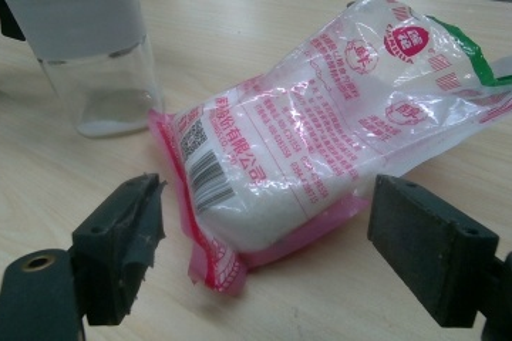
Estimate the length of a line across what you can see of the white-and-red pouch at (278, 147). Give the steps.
True size ≈ 18.9 cm
Edge pixels: (180, 211), (458, 31)
Size in the image = √((458 - 180)² + (211 - 31)²) = 331 px
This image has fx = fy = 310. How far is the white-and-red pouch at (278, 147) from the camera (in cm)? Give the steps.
Depth = focal length × true size / size in the image = 310 × 18.9 / 331 = 17.7 cm
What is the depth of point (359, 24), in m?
0.175
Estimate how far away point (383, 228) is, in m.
0.095
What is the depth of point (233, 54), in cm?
33.9
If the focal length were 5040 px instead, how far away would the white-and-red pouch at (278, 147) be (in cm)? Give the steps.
Depth = focal length × true size / size in the image = 5040 × 18.9 / 331 = 287.8 cm
